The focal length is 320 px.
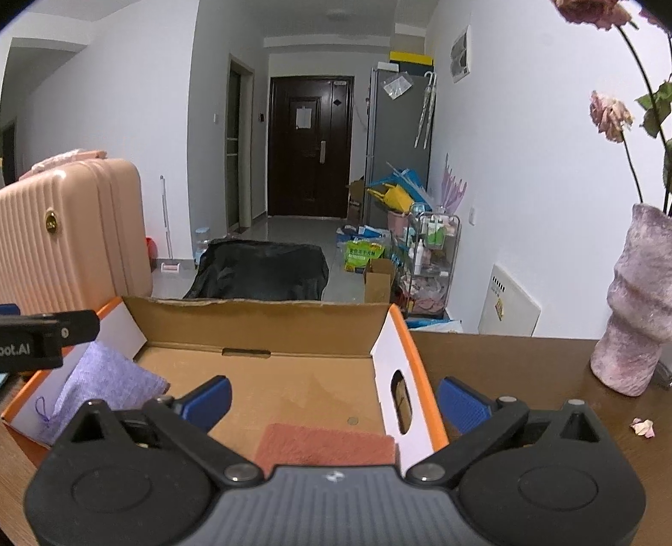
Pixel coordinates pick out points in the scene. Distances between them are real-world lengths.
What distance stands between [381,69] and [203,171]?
1.781 m

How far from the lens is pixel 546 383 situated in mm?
301

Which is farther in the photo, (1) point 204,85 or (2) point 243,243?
(1) point 204,85

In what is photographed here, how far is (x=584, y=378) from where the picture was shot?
0.999 feet

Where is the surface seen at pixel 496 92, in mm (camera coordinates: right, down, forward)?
(732, -856, 1169)

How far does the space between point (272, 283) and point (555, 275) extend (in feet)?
3.074

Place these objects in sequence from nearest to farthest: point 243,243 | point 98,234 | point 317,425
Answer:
point 317,425 → point 98,234 → point 243,243

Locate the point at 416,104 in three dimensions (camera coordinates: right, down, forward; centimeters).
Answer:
(67.7, -145.2, 238.7)

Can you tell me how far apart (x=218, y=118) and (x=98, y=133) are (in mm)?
1198

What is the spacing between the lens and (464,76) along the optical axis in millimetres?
1554

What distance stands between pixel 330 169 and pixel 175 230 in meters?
2.483

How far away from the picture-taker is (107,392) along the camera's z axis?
0.205 metres

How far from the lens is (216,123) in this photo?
266.5 centimetres

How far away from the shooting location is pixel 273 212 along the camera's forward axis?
4573 mm

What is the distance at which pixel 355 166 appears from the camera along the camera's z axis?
14.006ft

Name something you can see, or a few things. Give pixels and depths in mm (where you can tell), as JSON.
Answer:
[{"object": "brown wooden desk", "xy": [507, 363], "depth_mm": 341}, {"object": "rust-red folded terry cloth", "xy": [327, 444], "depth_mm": 199}, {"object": "mauve textured vase", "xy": [639, 311]}]

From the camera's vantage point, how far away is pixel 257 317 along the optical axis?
12.96 inches

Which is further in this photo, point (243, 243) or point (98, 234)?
point (243, 243)
